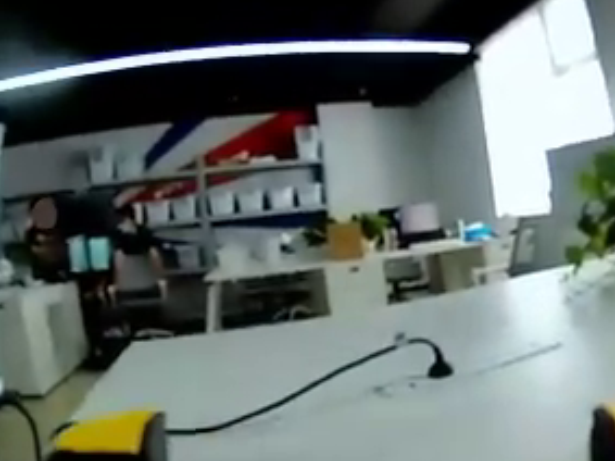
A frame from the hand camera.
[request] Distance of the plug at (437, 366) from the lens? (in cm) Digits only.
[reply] 59.6
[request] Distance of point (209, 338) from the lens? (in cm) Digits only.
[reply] 106.2
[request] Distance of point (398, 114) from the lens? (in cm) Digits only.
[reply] 537.0
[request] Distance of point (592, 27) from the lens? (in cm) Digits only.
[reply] 247.1
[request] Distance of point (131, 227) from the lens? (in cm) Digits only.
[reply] 445.5
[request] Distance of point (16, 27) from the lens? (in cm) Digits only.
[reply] 283.7
